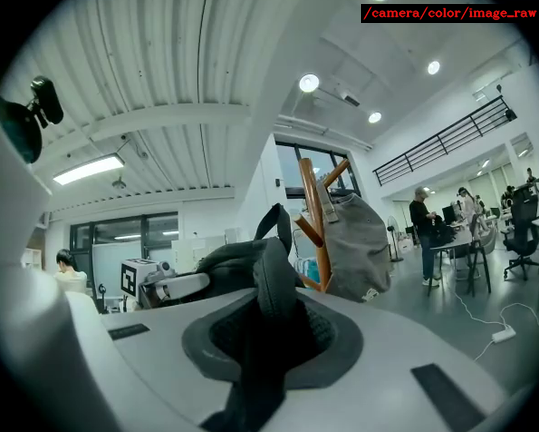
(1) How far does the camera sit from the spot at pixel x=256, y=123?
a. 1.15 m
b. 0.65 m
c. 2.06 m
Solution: a. 1.15 m
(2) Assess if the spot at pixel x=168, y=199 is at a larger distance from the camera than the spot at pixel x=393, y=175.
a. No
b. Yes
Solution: a. No
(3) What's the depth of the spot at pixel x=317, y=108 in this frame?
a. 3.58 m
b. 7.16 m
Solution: a. 3.58 m
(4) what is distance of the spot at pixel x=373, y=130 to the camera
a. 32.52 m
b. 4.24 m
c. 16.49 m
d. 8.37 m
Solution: b. 4.24 m
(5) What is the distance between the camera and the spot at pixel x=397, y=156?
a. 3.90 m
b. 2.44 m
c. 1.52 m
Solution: a. 3.90 m
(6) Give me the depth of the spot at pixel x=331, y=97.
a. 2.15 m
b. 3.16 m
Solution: b. 3.16 m
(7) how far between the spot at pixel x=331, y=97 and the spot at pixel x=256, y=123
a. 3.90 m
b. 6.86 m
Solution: a. 3.90 m
